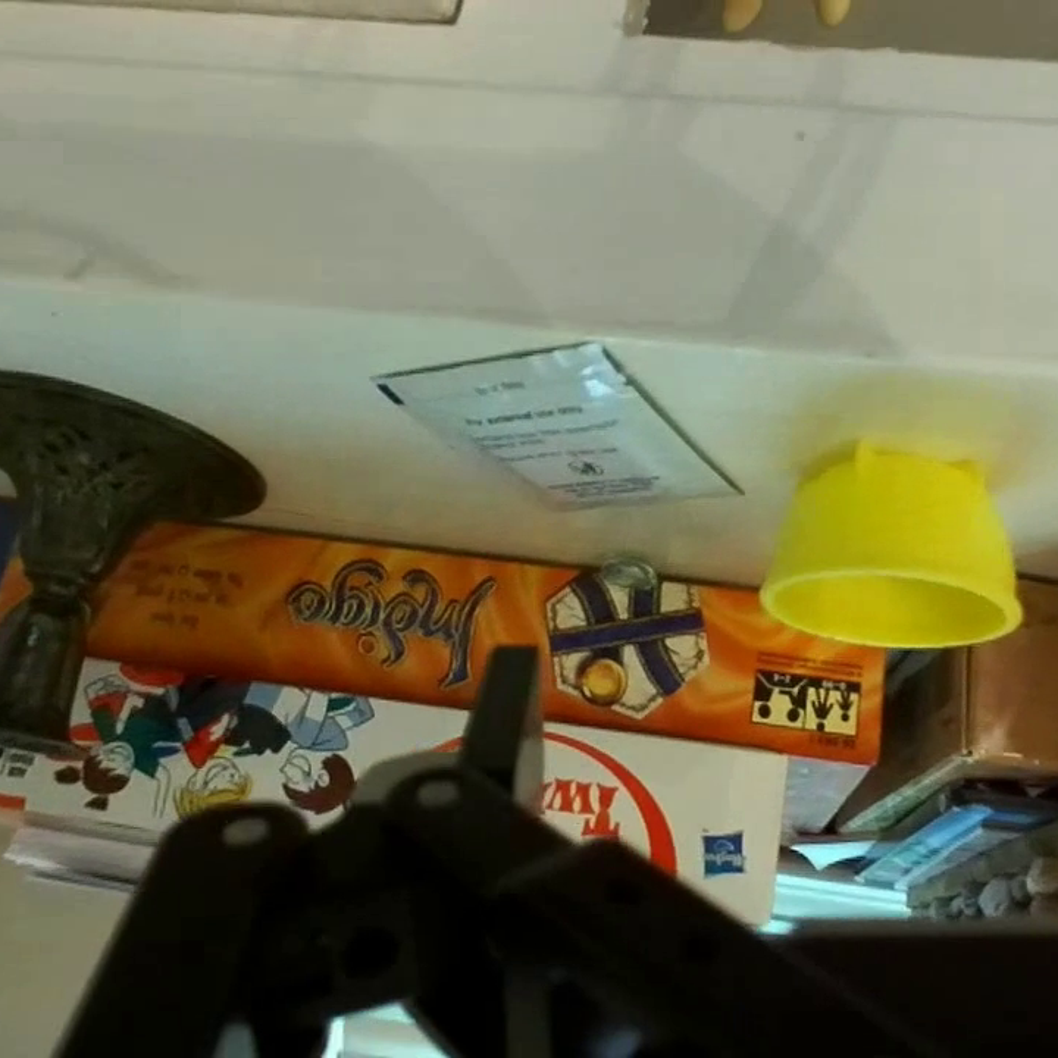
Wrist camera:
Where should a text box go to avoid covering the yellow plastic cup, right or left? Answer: left
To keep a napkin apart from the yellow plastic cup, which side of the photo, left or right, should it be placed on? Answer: left
